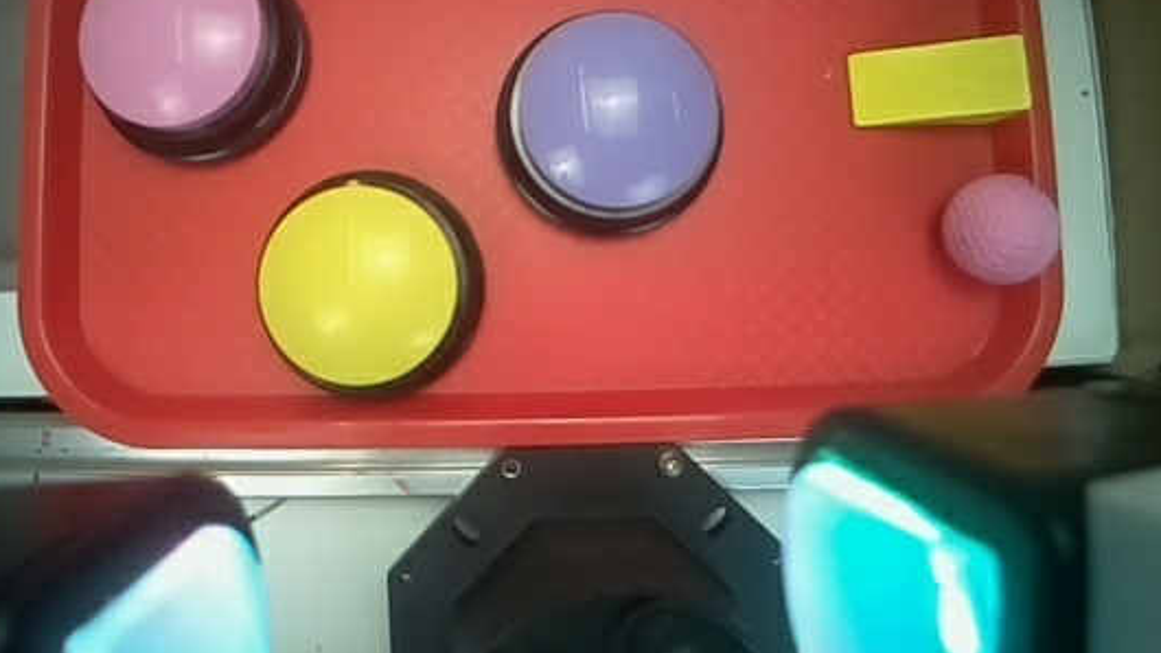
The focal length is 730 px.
- With scissors working down from the picture's top, which of the yellow button at x=366, y=283 or the pink button at x=178, y=44 do they reach first?
(1) the pink button (2) the yellow button
- 1
- Suppose the image is rotated so its left edge becomes the top edge. Would the purple button at x=612, y=119 be below or above the yellow button at x=366, y=283?
(1) below (2) above
- 1
- Suppose the wrist-camera picture is spun 180 degrees. Of the pink button at x=178, y=44 or the yellow button at x=366, y=283, which ends up closer to the image's top?
(1) the yellow button (2) the pink button
- 1
- If we want the purple button at x=612, y=119 and the yellow button at x=366, y=283 less likely to touch, which way should the yellow button at x=366, y=283 be nudged sideways in the picture, right or left?
(1) left (2) right
- 1
